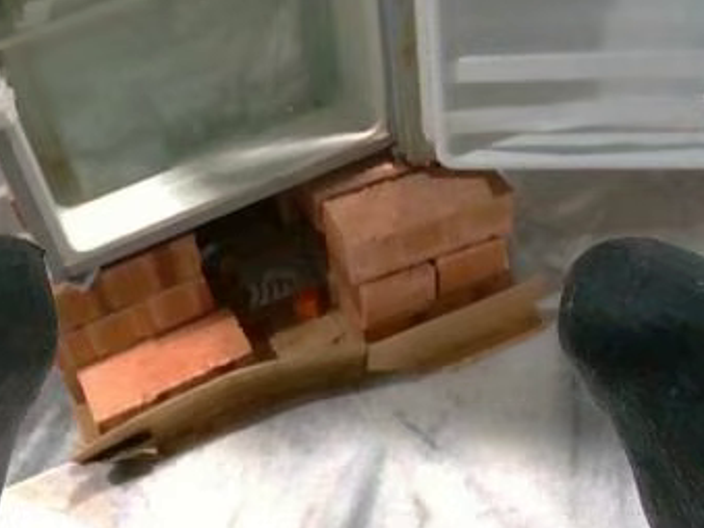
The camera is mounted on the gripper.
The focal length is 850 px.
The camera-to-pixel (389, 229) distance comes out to 0.96 m.
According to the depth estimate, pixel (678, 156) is 0.87 m from the camera.
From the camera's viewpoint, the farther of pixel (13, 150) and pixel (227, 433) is pixel (227, 433).
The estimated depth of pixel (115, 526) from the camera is 0.93 m.
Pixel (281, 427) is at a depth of 1.00 m.
